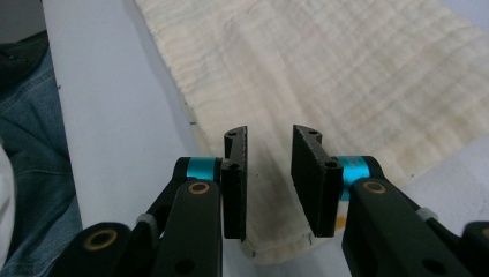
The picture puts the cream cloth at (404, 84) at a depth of 4.3 in.
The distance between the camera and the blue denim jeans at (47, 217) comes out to 9.1 in.
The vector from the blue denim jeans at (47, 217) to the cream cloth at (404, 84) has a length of 11.7 in.
